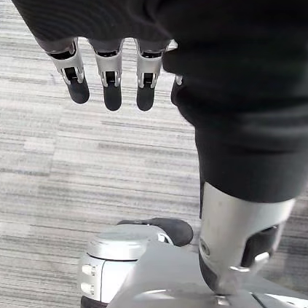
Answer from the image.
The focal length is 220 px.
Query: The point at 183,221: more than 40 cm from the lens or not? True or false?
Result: True
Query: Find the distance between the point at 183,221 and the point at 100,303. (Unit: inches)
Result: 14.2
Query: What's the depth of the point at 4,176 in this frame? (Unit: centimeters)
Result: 55.6
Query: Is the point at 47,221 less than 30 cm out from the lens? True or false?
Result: False
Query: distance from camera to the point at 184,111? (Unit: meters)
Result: 0.067
